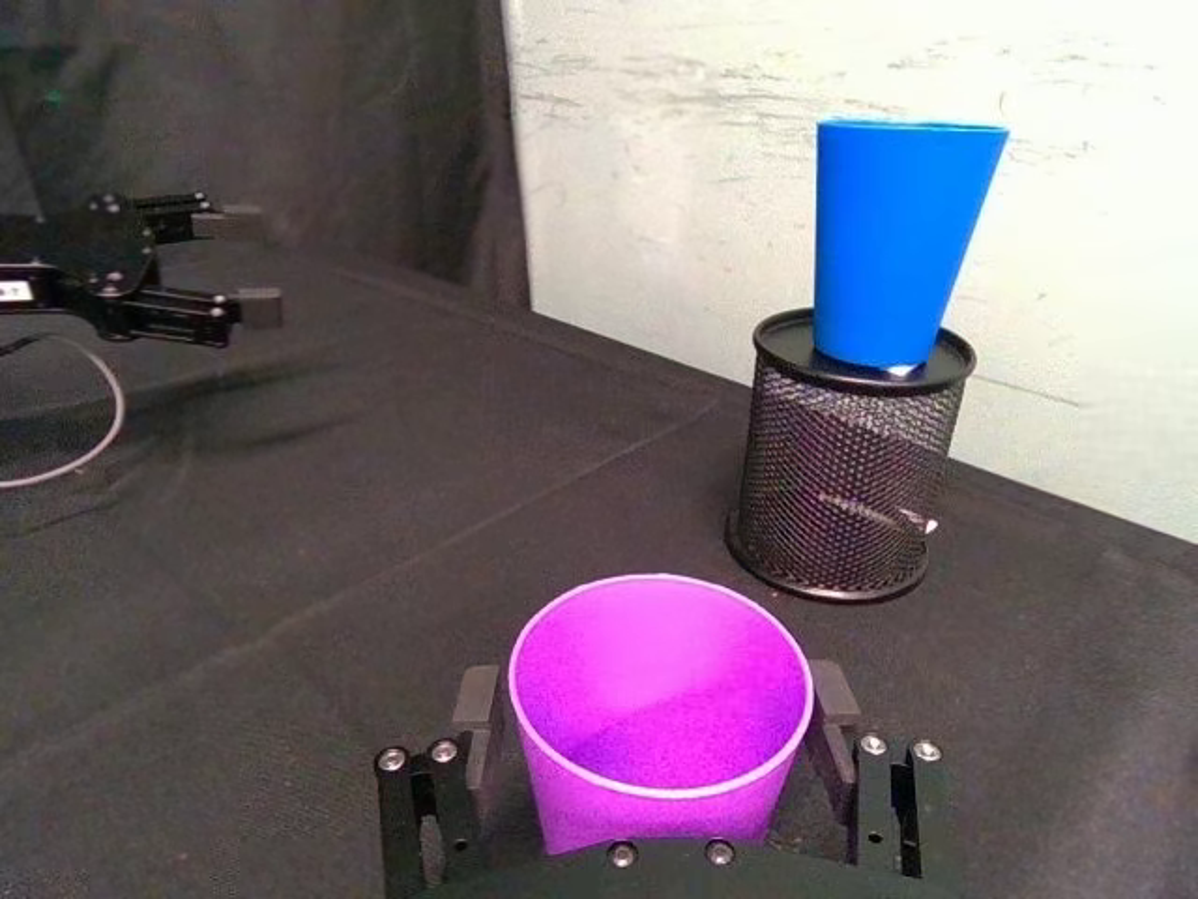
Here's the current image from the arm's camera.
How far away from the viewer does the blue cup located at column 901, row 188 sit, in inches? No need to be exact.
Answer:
approximately 9 inches
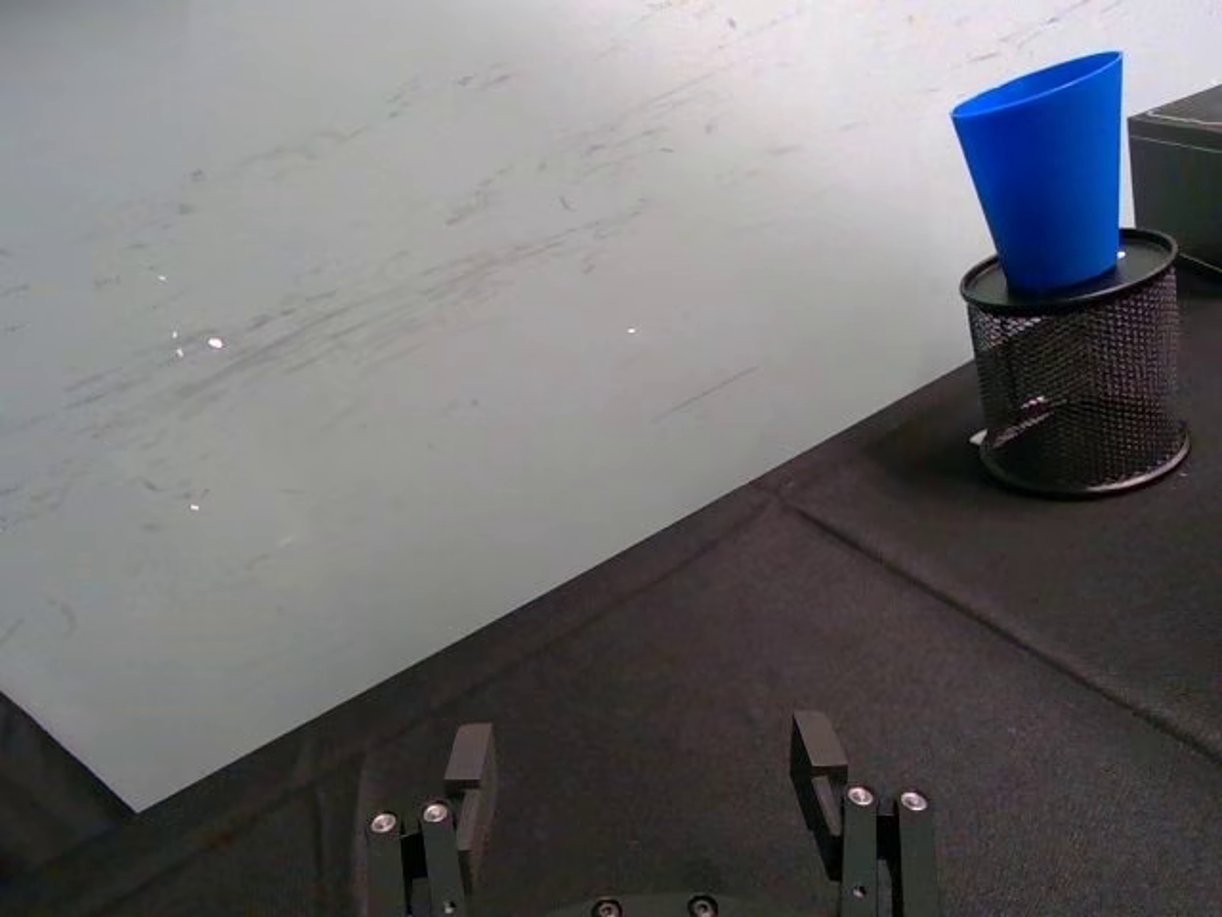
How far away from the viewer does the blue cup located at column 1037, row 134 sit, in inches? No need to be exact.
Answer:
approximately 12 inches
